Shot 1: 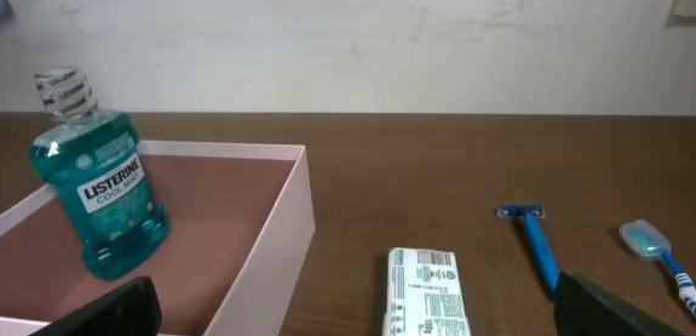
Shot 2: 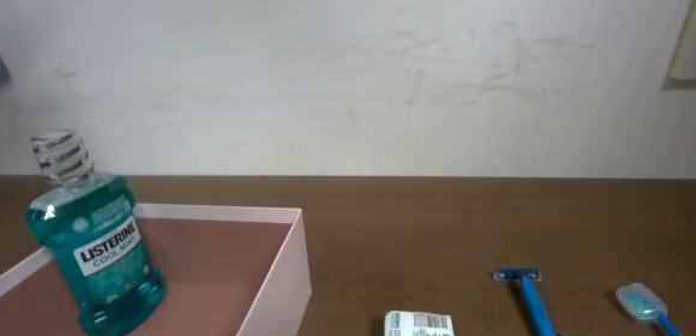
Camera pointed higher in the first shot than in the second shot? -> no
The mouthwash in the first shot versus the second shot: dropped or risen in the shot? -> risen
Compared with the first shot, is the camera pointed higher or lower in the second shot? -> higher
